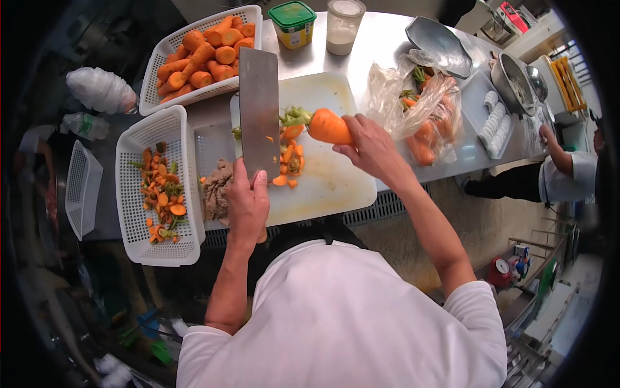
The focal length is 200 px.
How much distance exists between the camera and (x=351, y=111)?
1.621ft

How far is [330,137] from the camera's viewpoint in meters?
0.340

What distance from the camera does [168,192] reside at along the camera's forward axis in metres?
0.478

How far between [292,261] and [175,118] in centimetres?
51.8

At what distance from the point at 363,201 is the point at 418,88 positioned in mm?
440

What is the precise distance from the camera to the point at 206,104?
0.539 metres

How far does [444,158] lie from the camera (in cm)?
46.9

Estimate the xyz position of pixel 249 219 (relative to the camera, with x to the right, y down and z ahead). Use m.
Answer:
(-0.089, 0.039, 0.283)

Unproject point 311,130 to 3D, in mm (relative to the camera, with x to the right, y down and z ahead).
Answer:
(4, -112, 342)

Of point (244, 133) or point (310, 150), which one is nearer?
point (244, 133)

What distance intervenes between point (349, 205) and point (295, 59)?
49.9 centimetres

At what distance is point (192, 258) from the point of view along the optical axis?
424 mm

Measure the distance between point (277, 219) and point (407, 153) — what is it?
0.402 m

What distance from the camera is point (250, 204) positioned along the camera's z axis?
0.915ft

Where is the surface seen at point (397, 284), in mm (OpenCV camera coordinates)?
(151, 155, 290)

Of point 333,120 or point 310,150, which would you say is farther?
point 310,150

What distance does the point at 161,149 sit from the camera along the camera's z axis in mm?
522

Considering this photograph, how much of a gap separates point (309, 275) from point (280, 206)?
0.731 ft

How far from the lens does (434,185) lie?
142.7 centimetres

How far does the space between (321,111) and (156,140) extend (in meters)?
0.602
